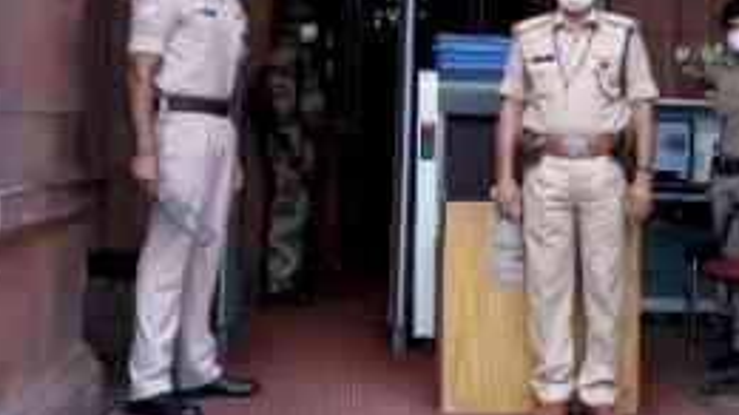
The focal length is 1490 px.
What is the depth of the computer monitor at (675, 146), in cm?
857.0
